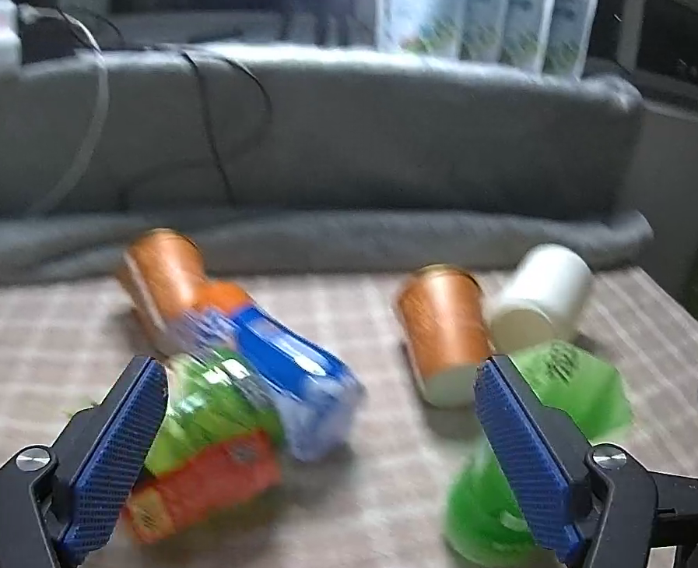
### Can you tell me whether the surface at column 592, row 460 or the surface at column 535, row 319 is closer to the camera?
The surface at column 592, row 460.

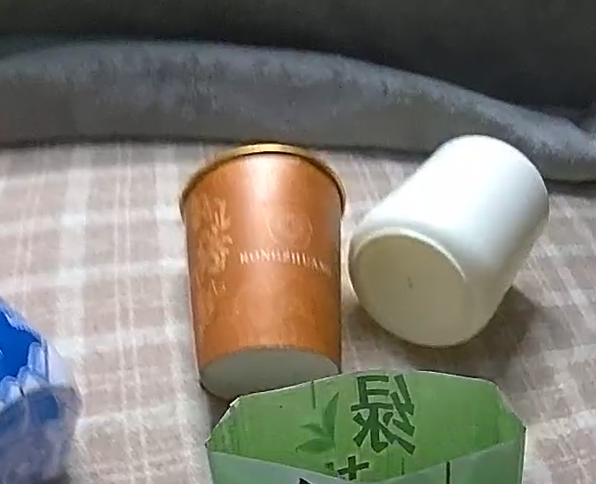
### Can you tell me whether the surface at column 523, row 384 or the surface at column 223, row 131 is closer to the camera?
The surface at column 523, row 384.

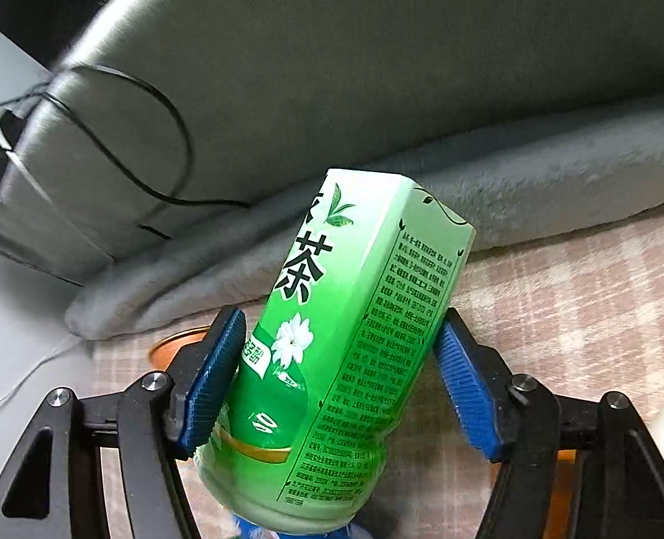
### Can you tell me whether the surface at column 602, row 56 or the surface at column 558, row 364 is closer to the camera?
The surface at column 602, row 56.

